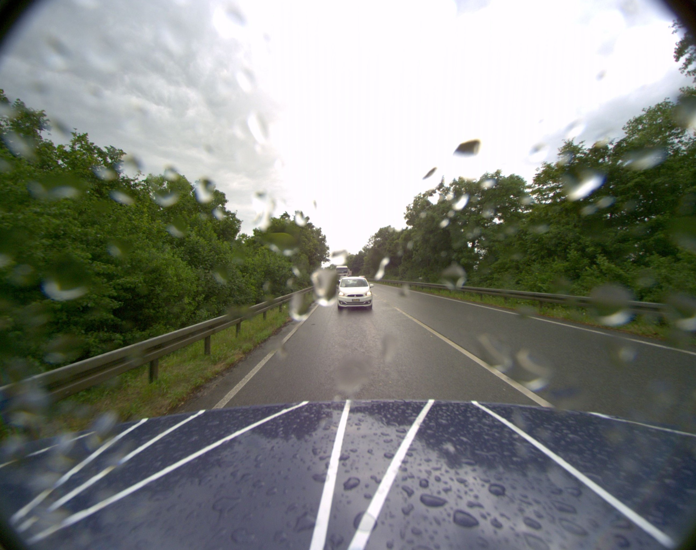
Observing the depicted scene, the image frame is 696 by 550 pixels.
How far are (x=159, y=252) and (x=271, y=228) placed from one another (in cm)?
2368

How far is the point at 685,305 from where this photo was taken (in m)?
5.92

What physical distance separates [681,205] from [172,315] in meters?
19.7

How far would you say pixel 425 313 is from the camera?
1015 centimetres

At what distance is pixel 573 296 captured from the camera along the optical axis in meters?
9.51

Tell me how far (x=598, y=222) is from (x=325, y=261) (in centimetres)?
5872

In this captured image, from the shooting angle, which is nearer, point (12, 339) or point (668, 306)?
point (12, 339)

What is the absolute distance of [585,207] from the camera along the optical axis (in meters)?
11.2

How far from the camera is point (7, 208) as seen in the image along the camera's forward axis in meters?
3.34

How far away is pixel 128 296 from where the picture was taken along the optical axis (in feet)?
17.8

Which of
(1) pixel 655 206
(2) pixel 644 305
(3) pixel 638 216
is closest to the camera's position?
(2) pixel 644 305

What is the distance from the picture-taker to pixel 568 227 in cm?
1155

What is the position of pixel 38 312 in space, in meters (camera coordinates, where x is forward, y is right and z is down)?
(3.31, -4.21, 0.47)

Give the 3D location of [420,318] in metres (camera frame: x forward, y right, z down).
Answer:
(9.12, 2.65, 1.53)

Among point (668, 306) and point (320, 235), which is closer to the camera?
point (668, 306)

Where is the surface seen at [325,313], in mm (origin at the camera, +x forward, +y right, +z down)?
(11128, -1080, 1598)

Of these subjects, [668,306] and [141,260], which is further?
[668,306]

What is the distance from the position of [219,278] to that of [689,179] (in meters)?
17.5

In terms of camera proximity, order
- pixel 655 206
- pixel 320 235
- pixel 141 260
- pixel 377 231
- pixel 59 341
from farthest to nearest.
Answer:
1. pixel 377 231
2. pixel 320 235
3. pixel 655 206
4. pixel 141 260
5. pixel 59 341

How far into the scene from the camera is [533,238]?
14003 millimetres

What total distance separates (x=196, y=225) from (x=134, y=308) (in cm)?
646

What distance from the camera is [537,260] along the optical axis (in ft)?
45.1

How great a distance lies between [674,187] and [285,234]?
27604 millimetres
